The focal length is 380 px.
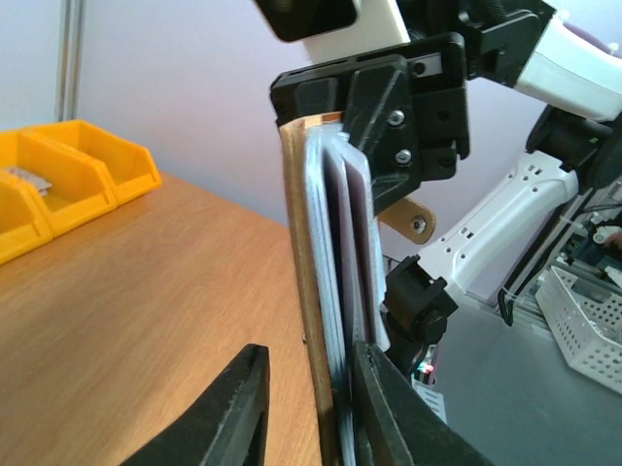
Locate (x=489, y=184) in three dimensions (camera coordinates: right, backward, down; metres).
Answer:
(0.338, -0.705, -0.085)

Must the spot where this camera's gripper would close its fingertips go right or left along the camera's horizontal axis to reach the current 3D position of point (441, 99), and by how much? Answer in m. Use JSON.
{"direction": "right", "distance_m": 0.064}

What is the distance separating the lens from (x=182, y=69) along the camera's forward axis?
0.74 m

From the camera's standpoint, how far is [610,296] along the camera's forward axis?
86.5cm

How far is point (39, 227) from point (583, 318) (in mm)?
869

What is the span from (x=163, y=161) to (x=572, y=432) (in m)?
0.86

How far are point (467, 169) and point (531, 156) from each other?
0.870 feet

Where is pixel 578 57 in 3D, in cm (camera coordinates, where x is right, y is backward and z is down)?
(22.3, -31.1, -14.2)

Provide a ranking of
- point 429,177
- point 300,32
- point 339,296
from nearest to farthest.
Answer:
point 339,296 < point 300,32 < point 429,177

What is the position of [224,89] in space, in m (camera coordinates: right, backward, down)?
(-0.162, -0.734, -0.272)

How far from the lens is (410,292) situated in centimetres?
45.0

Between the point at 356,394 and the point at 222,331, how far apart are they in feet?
1.36

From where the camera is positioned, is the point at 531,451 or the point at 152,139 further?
the point at 152,139

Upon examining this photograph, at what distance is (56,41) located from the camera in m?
0.74

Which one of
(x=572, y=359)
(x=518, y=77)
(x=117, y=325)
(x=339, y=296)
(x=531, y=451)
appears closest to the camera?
(x=339, y=296)

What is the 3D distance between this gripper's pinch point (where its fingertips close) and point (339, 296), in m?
0.02

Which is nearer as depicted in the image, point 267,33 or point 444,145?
point 444,145

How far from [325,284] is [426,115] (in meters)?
0.13

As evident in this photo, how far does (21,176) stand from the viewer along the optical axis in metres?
0.56

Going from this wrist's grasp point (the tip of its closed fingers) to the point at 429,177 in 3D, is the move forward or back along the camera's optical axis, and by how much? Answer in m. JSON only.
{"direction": "forward", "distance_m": 0.106}

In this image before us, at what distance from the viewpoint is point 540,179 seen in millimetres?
423

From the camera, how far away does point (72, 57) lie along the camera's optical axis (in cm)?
76.1

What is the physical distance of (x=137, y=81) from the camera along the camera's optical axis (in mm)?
765

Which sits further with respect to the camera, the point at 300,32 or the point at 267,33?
the point at 267,33

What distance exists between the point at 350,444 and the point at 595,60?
0.39 metres

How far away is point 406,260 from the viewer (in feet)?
1.56

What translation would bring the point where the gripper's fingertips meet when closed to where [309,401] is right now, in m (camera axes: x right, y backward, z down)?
(0.001, -0.336, 0.161)
